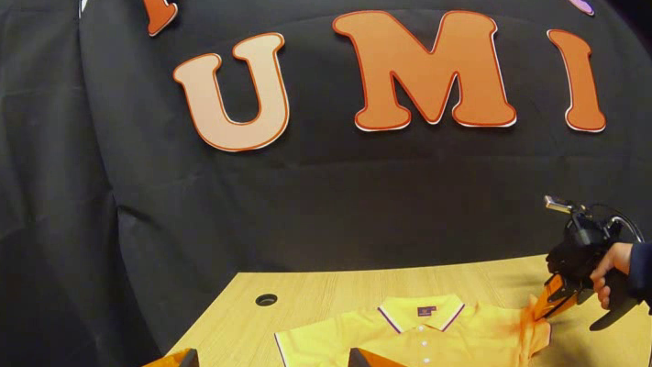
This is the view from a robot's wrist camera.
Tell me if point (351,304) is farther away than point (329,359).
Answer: Yes.
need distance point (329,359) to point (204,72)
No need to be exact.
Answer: The real-world distance between point (329,359) and point (204,72) is approximately 79cm.
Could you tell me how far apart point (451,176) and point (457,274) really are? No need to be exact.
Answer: From point (451,176) to point (457,274) it is 27cm.
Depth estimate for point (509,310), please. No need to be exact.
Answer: The camera sees point (509,310) at a depth of 47cm.
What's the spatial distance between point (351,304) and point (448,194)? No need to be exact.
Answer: The 3D distance between point (351,304) and point (448,194) comes to 37cm.
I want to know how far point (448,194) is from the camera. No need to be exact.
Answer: The depth at point (448,194) is 66cm.
